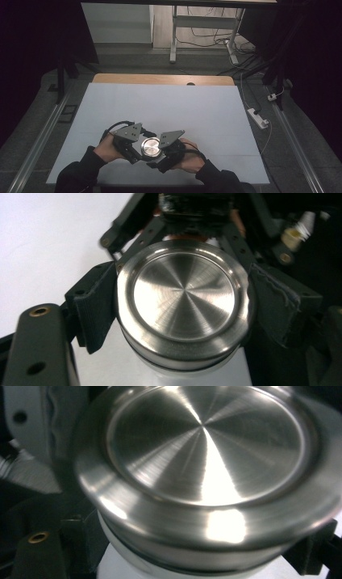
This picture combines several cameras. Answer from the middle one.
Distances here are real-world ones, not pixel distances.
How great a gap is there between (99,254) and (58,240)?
3.73 inches

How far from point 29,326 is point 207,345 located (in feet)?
0.231

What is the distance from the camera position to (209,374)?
0.198 meters

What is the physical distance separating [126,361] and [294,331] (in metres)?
0.183

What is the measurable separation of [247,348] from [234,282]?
0.478ft

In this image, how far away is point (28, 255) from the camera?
0.309 m

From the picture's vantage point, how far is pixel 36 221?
0.361 m

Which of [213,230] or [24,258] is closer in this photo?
[213,230]

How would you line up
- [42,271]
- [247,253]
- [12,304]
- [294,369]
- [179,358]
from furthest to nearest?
[42,271]
[12,304]
[294,369]
[247,253]
[179,358]

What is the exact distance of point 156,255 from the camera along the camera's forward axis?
0.355 ft

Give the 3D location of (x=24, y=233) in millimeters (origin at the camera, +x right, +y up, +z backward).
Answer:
(-285, 108, -341)

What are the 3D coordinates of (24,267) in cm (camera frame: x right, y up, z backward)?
(-24.6, 3.6, -29.3)

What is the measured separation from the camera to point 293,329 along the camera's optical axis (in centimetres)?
7.3

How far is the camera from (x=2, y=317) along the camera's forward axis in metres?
0.243

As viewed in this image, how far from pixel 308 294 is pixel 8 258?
41.7 centimetres

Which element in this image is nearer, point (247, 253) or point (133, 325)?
point (133, 325)

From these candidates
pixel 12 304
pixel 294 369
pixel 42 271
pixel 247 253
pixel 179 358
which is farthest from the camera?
pixel 42 271

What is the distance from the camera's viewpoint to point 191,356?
7.9 centimetres

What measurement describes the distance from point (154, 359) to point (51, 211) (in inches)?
17.24

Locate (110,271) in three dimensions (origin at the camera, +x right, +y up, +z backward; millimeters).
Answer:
(-33, 10, -96)

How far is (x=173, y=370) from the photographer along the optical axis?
0.276 feet

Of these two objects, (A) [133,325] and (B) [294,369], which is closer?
(A) [133,325]

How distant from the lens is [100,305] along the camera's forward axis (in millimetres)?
83
